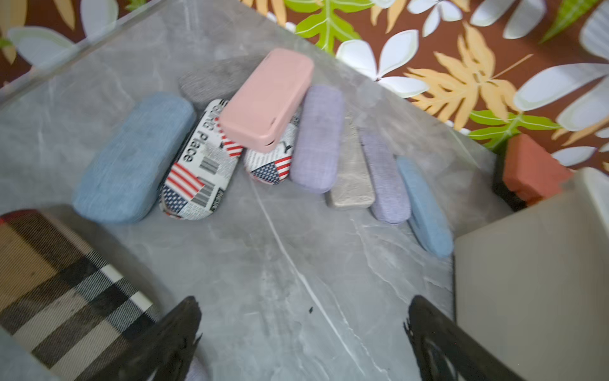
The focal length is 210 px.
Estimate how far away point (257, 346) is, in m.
0.212
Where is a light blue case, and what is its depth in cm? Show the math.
Position in the image: (117, 189)
Edge pixels: (100, 222), (170, 93)
Size in pixels = sqrt((170 - 100)^2 + (222 - 93)^2) = 147 px
Real size ≈ 15.3 cm
Depth = focal length * real size / size in pixels = 210 * 15.3 / 147 = 21.9 cm
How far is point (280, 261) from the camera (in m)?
0.255
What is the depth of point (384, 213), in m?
0.304
